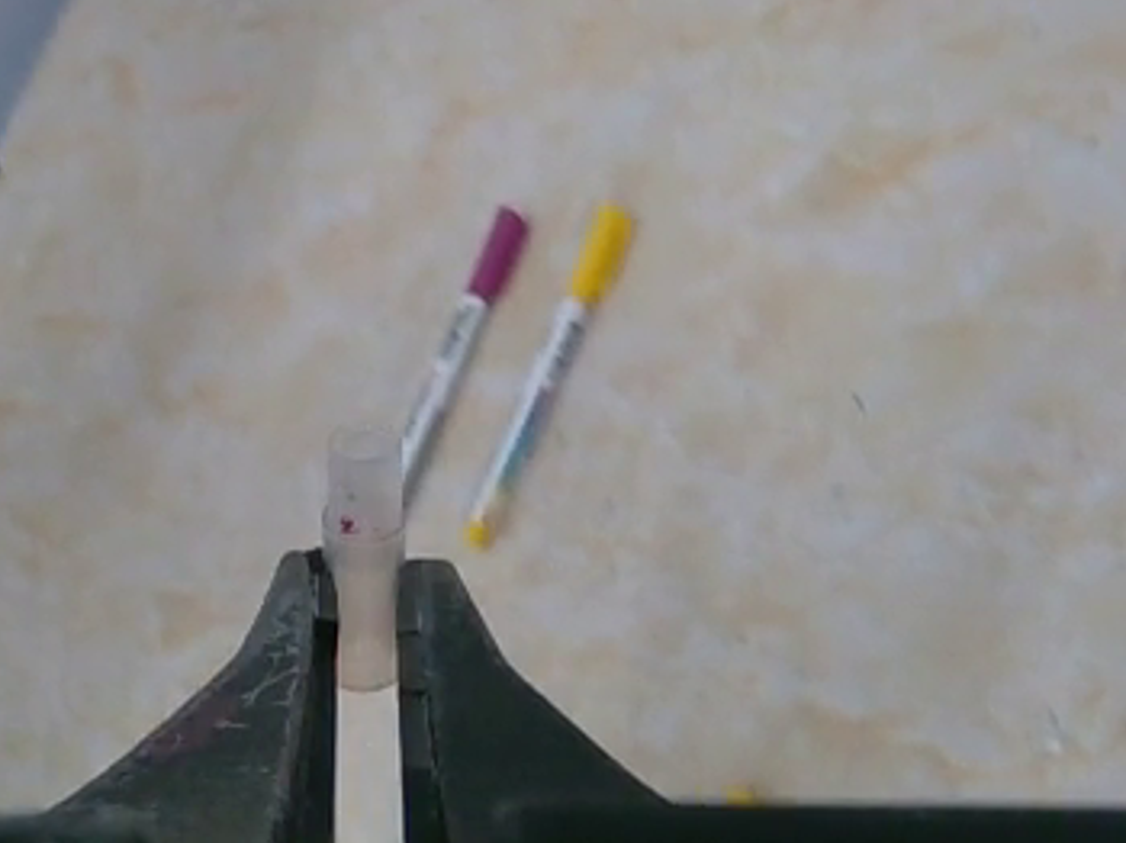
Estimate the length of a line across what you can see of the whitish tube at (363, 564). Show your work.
Actual span ≈ 3.0 cm
Opposite edges: (363, 429), (363, 690)
Apparent span = 690 - 429 = 261 px
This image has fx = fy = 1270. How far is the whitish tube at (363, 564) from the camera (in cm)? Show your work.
Distance from the camera = focal length * actual span / apparent span = 1270 * 3.0 / 261 = 14.6 cm
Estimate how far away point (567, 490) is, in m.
0.446
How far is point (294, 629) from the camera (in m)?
0.125
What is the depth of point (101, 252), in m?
0.676
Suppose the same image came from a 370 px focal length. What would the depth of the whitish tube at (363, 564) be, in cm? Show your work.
Distance from the camera = focal length * actual span / apparent span = 370 * 3.0 / 261 = 4.3 cm
